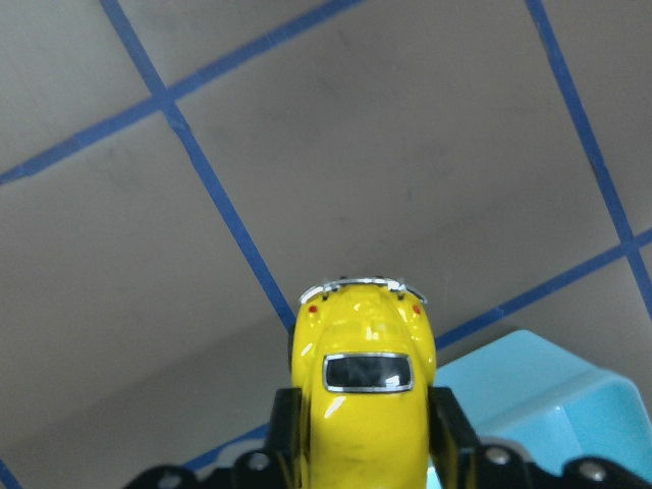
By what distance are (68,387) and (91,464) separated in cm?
6.4

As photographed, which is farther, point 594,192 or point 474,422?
point 594,192

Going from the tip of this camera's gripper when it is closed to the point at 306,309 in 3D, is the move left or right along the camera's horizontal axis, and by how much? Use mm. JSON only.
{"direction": "left", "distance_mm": 20}

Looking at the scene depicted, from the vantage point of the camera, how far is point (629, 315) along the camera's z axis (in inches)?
14.14

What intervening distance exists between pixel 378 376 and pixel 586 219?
26.9cm

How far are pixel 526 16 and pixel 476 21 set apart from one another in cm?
3.5

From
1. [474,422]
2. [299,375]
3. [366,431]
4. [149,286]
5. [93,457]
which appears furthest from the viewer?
[93,457]

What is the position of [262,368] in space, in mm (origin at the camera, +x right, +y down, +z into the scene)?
(-51, 94, 347)

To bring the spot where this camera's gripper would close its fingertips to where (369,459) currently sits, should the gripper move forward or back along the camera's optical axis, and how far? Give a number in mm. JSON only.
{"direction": "back", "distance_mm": 27}

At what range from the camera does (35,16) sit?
299 mm

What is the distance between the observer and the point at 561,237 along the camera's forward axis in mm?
341

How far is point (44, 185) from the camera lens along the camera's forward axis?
1.041ft

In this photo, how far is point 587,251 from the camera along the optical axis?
0.346 meters

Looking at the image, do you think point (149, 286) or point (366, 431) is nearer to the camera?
point (366, 431)

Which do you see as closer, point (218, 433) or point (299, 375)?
point (299, 375)

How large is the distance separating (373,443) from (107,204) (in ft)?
0.863

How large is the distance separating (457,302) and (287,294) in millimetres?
124

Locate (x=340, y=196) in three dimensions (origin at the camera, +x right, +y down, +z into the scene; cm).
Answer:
(0.6, -3.1, 32.8)

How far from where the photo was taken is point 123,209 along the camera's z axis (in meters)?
0.322

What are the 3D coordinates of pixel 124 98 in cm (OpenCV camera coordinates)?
(-13.7, -9.4, 31.0)

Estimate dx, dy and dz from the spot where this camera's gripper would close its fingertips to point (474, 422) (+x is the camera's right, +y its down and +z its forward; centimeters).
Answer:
(8.1, 5.7, 14.5)

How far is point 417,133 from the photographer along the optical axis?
0.323 metres

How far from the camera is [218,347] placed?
1.121 feet

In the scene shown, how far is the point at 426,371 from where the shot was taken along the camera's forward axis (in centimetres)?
15.3

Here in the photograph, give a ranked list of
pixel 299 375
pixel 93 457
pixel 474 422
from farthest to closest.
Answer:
pixel 93 457 → pixel 474 422 → pixel 299 375

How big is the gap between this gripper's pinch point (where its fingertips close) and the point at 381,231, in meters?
0.188

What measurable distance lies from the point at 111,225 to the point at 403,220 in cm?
20.2
